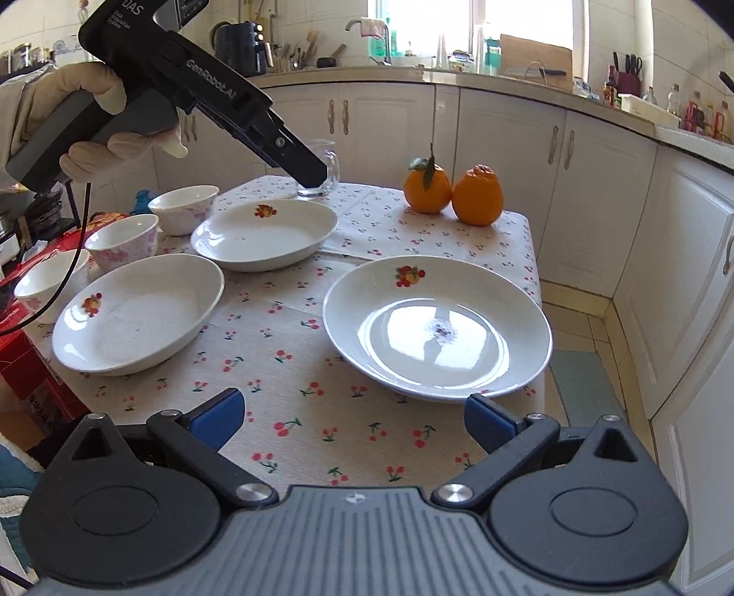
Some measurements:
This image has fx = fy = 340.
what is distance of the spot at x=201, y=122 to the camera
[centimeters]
Somewhere near 138.0 centimeters.
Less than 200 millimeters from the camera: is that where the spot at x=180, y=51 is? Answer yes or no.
Yes
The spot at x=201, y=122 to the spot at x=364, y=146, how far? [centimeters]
It comes to 87.6 centimeters.
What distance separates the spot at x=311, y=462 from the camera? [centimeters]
Depth: 18.7 centimeters.
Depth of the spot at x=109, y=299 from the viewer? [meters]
About 0.299 meters.
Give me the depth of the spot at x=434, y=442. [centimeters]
The spot at x=434, y=442 sits about 19.8 centimeters away.
